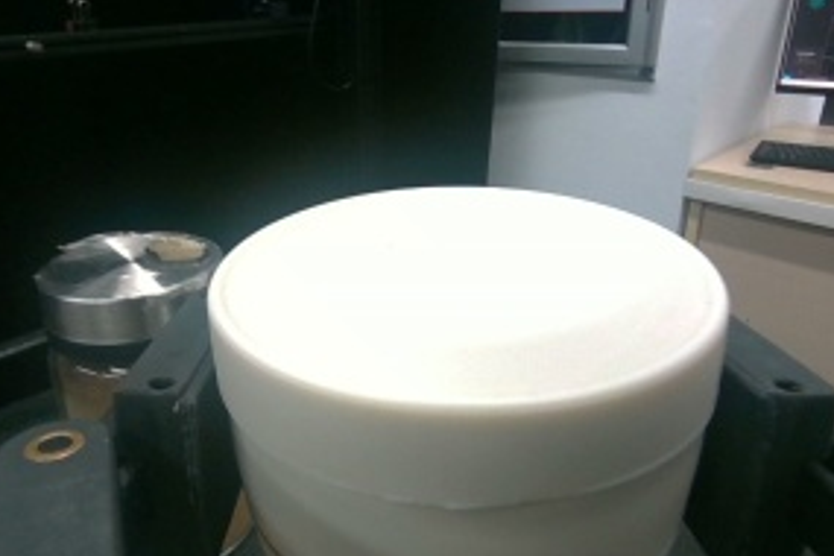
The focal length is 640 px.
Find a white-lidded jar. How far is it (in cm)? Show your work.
Location: (469, 332)
Edges: (229, 408), (712, 408)
Apparent span = 712 − 229 = 483 px
Physical span ≈ 5.0 cm
Depth = focal length × physical span ÷ apparent span = 640 × 5.0 ÷ 483 = 6.6 cm
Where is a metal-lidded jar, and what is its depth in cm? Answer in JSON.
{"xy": [115, 282], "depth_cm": 18.3}
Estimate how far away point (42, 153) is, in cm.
110.2
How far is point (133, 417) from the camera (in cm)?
7.4
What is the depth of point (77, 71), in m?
1.11
